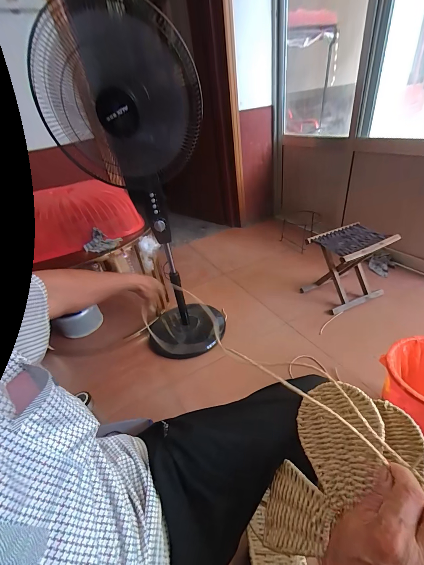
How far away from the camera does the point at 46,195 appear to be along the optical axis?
3.919ft

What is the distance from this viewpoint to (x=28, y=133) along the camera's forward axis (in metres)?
0.732

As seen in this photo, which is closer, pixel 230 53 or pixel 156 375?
pixel 156 375

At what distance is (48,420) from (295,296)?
52.52 inches

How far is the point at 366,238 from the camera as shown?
1240 millimetres

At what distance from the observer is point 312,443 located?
13.65 inches

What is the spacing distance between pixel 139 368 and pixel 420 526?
1093 millimetres

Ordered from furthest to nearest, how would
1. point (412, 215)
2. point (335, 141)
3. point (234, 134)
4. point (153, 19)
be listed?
1. point (234, 134)
2. point (335, 141)
3. point (412, 215)
4. point (153, 19)

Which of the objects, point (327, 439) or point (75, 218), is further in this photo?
point (75, 218)

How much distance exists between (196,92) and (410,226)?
132.2cm

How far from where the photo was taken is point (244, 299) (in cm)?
139.1

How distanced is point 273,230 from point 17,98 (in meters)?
1.650

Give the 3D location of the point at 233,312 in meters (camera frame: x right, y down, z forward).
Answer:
(0.110, 0.171, 1.347)

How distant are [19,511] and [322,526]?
0.328 meters

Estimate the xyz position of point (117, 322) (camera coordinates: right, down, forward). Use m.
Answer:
(-0.520, 0.236, 1.461)

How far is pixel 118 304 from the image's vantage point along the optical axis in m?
1.478

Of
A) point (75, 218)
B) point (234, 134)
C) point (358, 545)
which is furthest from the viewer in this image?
point (234, 134)

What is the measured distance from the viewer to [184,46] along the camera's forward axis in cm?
62.6

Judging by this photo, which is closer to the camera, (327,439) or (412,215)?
(327,439)

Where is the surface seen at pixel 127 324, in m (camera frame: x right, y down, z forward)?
(-0.466, 0.251, 1.466)

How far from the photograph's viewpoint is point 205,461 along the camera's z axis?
0.371 meters

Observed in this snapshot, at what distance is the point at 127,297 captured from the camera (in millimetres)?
1475

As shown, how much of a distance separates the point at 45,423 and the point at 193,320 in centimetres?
106.1
